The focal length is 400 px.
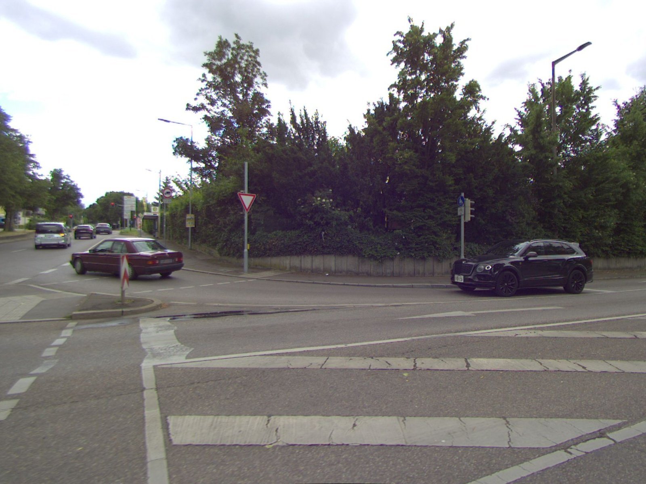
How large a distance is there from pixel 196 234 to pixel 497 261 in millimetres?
21416

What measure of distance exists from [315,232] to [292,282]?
4.35 metres

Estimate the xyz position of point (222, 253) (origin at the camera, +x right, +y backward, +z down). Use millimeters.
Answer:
(-4860, -19611, 552)

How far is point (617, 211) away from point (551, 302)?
17502 millimetres

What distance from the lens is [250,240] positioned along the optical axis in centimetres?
1793

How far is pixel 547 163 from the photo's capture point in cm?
1943

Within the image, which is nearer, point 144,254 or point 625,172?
point 144,254

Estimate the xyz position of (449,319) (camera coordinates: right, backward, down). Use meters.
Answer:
(2.37, -7.31, 1.40)

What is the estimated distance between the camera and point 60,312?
780 centimetres

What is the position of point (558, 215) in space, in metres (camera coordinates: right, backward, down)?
(12.46, -20.34, -1.34)

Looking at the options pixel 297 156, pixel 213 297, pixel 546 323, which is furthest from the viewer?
pixel 297 156

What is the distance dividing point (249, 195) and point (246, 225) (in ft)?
9.92

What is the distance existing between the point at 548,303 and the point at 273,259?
433 inches

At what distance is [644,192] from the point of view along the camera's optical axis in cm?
2211

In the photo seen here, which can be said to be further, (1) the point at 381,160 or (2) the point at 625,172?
(2) the point at 625,172

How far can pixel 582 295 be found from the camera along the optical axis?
436 inches

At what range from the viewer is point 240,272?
15.2m

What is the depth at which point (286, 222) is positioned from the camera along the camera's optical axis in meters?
20.0

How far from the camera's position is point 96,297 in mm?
8683

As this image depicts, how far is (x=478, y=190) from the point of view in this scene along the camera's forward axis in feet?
57.5

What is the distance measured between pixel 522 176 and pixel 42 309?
20288 mm

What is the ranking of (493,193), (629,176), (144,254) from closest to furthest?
(144,254) → (493,193) → (629,176)

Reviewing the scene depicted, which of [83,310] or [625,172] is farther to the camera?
[625,172]
